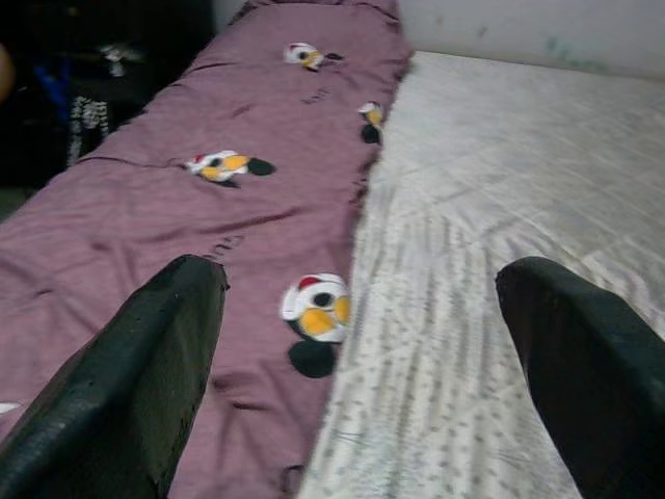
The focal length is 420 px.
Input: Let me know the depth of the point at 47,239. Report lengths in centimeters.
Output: ~54.6 cm
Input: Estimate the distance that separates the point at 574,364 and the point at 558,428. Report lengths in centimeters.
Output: ~1.5 cm
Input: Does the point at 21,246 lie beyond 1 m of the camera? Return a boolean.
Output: False
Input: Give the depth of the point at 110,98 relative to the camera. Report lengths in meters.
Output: ~1.081 m
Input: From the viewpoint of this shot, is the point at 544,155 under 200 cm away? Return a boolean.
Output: True
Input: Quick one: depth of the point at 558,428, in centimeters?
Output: ~8.0 cm
